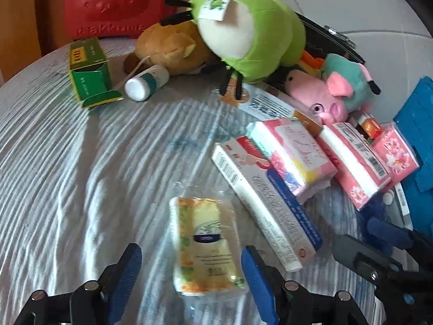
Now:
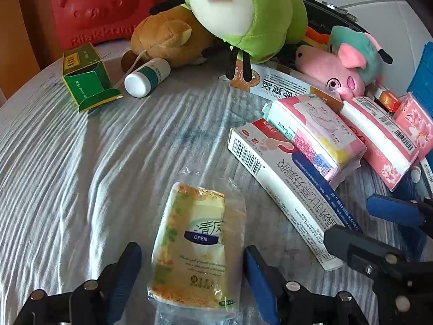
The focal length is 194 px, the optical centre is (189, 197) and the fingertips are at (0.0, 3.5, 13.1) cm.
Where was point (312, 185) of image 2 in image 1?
[281, 198]
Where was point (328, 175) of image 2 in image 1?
[296, 191]
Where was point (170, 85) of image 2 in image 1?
[166, 92]
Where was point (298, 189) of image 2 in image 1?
[268, 201]
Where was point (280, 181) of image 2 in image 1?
[253, 192]
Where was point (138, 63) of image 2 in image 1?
[140, 67]
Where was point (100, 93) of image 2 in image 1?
[102, 93]
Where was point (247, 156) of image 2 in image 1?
[228, 168]
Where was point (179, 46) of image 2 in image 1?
[181, 59]
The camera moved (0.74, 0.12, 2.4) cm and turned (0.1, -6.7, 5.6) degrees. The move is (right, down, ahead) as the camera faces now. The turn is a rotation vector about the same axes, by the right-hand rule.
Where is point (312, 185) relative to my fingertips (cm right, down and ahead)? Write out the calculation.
Match in image 1: (281, 198)
Lens distortion: too large to triangulate
Depth by eye ≈ 11.9 cm
Right of the camera ≈ 8.9 cm
Down from the camera ≈ -0.9 cm
From the fingertips = (right, down, depth) - fingertips = (8.9, -0.9, 11.9) - (0.0, 3.5, 13.1) = (8.9, -4.4, -1.2) cm
If I closed now, would that point be between the fingertips? no
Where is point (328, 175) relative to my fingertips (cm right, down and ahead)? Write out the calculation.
Match in image 1: (296, 191)
Lens distortion: too large to triangulate
Depth by eye ≈ 11.6 cm
Right of the camera ≈ 10.3 cm
Down from the camera ≈ -1.6 cm
From the fingertips = (right, down, depth) - fingertips = (10.3, -1.6, 11.6) - (0.0, 3.5, 13.1) = (10.3, -5.1, -1.5) cm
If I closed now, would that point be between the fingertips? no
